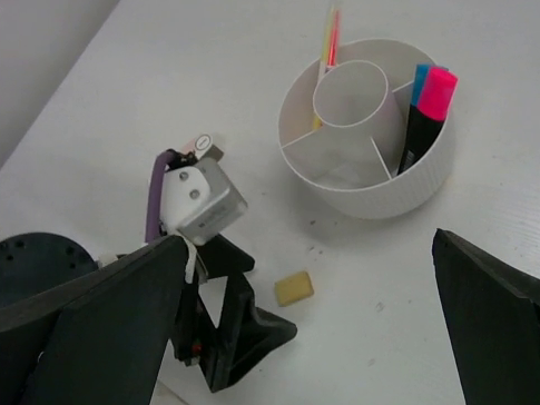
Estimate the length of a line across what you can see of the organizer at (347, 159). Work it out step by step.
True size ≈ 15.4 cm
Edges: (337, 54), (399, 214)
Size in the image = √((399 − 337)² + (214 − 54)²) = 172 px
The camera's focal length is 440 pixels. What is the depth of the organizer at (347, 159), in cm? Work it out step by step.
Depth = focal length × true size / size in the image = 440 × 15.4 / 172 = 39.4 cm
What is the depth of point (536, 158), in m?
0.392
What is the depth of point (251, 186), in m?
0.487
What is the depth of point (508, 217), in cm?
38.0
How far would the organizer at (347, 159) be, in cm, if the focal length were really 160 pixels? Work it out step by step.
Depth = focal length × true size / size in the image = 160 × 15.4 / 172 = 14.3 cm
